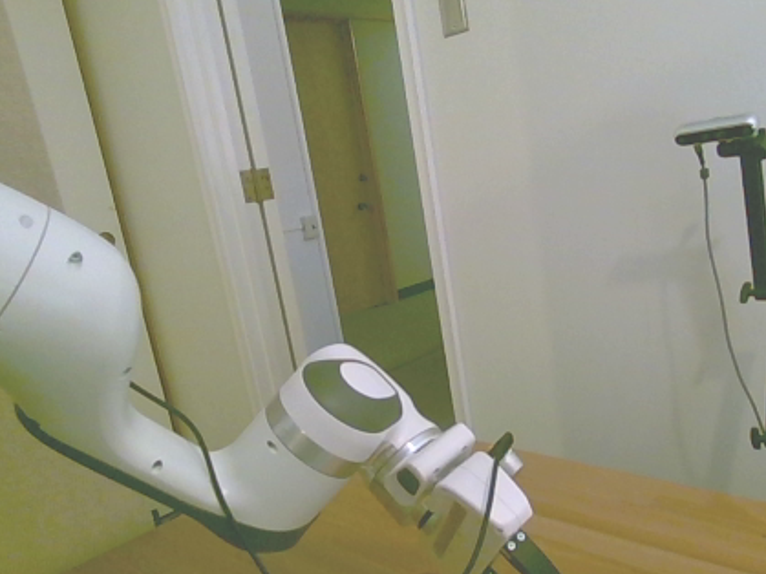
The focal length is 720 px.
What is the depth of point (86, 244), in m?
0.442
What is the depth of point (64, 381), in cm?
44.7
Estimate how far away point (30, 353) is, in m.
0.424
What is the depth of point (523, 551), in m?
0.596
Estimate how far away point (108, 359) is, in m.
0.453
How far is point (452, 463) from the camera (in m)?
0.601
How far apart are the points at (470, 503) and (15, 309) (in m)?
0.337
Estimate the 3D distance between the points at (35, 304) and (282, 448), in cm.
21.4
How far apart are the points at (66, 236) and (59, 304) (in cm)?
4.3
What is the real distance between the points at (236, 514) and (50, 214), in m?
0.267
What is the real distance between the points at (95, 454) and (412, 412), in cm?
26.6
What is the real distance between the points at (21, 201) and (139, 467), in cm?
20.2
